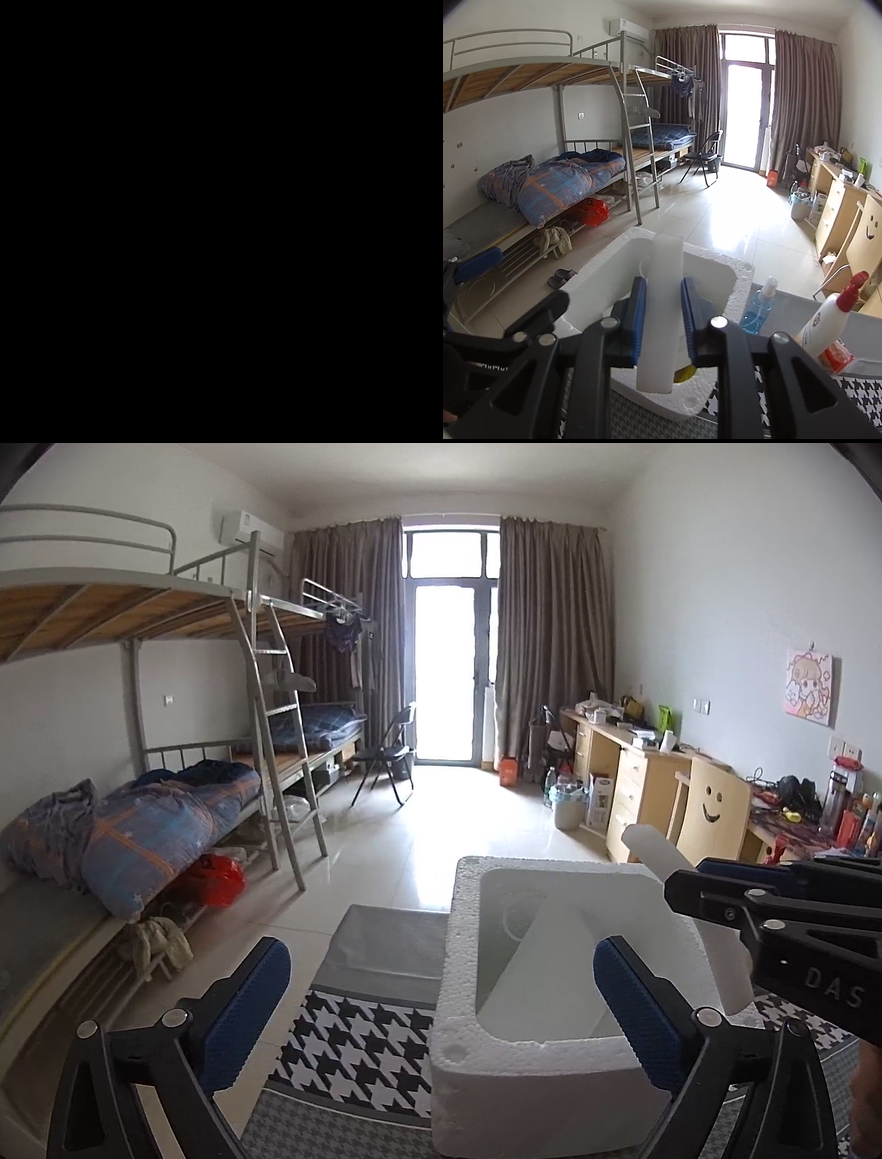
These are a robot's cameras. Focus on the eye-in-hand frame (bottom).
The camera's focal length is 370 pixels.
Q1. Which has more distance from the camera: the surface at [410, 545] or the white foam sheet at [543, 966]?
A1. It would be the surface at [410, 545].

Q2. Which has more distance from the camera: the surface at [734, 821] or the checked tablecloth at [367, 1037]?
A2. It would be the surface at [734, 821].

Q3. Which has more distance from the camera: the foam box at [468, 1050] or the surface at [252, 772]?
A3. It would be the surface at [252, 772].

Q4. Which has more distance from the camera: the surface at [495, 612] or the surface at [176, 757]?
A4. It would be the surface at [495, 612].

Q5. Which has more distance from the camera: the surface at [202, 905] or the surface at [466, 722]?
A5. It would be the surface at [466, 722].

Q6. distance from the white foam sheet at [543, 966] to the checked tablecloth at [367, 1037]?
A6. Around 17 cm, point to point.

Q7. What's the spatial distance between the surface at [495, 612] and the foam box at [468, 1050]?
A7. About 385 cm, straight-line.

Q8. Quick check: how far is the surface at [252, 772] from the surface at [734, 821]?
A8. Approximately 198 cm.

